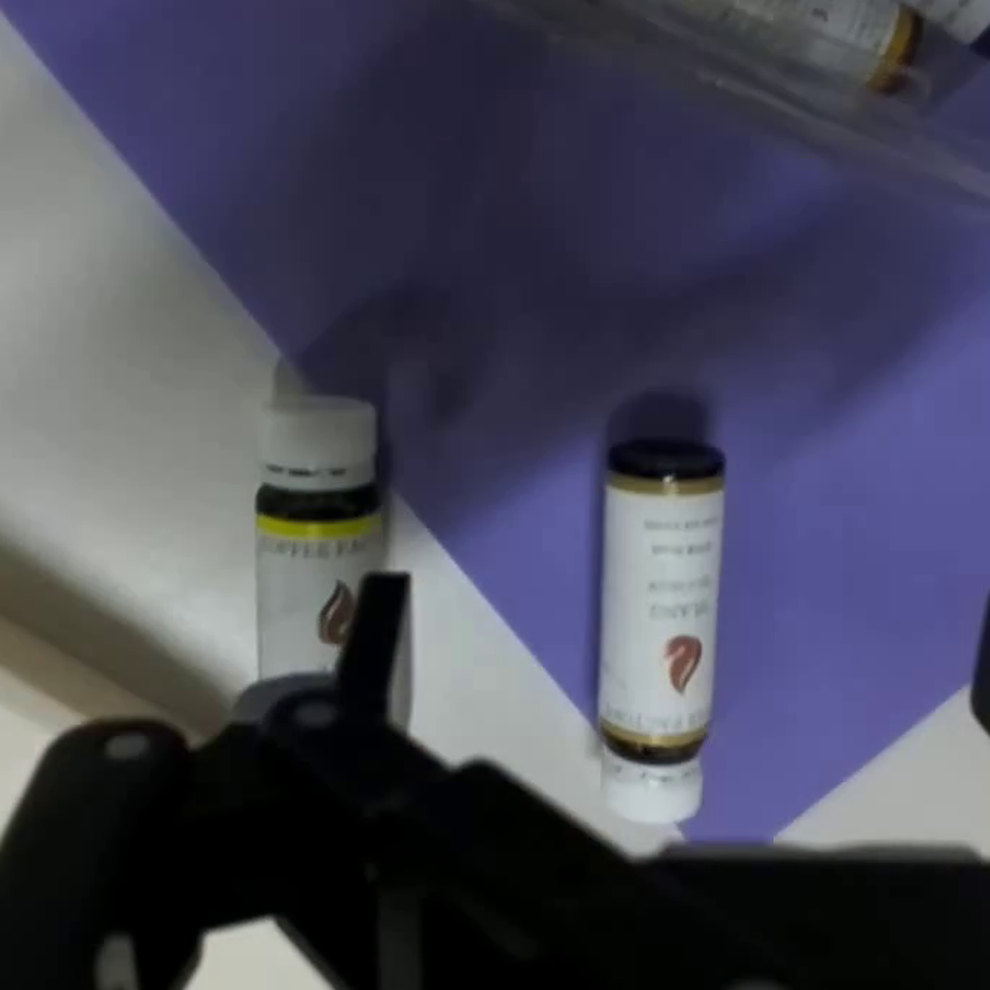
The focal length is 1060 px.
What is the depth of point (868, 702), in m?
0.26
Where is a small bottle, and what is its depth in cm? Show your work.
Position in the image: (666, 474)
Edge pixels: (650, 821), (667, 440)
Size in pixels = sqrt((667 - 650)**2 + (821 - 440)**2) = 381 px
True size ~ 8.2 cm
Depth = focal length * true size / size in pixels = 1060 * 8.2 / 381 = 22.8 cm
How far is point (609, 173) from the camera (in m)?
0.21
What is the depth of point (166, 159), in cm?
19.3
